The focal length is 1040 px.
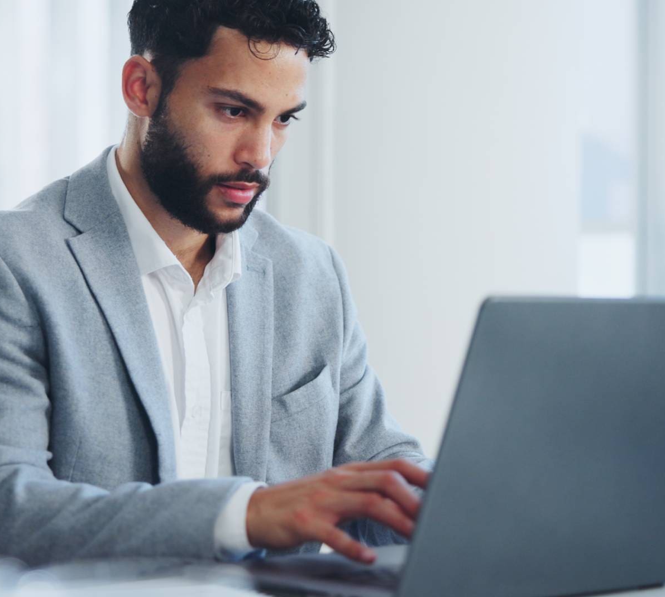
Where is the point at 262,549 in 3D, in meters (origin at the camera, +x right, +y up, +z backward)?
(-0.07, -0.26, -1.09)

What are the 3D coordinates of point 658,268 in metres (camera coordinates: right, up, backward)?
(1.26, 0.12, -4.04)

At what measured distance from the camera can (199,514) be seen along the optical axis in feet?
3.16

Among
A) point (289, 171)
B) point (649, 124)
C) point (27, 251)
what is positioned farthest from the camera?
point (649, 124)

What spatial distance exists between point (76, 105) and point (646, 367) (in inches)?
88.5

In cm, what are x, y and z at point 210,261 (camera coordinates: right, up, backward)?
(-18, 6, -159)

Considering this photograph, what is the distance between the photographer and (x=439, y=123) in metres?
3.10

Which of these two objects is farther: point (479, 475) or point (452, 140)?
point (452, 140)

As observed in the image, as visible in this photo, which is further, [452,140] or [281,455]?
[452,140]

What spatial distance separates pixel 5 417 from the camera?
1.19m

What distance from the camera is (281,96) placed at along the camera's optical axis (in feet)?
4.93

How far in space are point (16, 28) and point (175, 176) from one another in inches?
56.7

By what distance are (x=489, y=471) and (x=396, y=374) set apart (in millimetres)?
2296

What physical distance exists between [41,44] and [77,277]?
157cm

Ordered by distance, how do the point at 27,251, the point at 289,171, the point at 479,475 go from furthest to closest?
the point at 289,171 → the point at 27,251 → the point at 479,475

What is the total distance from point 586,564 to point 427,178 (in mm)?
2279

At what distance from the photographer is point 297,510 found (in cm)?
94

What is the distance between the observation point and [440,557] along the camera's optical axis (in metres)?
0.78

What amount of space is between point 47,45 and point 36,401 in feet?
5.69

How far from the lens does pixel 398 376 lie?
307cm

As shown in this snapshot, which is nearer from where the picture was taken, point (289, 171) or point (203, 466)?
point (203, 466)

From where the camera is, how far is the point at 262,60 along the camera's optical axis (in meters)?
1.49

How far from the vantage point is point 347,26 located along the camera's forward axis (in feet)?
9.83
